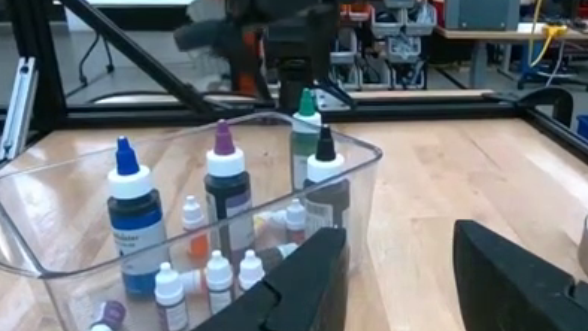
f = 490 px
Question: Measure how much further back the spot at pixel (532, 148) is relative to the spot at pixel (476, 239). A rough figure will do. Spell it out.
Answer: Fifty-two centimetres

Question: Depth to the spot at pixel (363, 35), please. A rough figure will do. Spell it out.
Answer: Two hundred seventeen centimetres

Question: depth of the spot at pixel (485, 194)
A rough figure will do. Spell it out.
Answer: Fifty centimetres

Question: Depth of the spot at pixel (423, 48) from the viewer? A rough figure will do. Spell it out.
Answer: Two hundred ten centimetres

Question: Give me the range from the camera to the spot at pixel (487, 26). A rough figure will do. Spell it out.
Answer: Two hundred twelve centimetres

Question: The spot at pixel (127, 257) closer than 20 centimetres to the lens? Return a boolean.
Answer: False

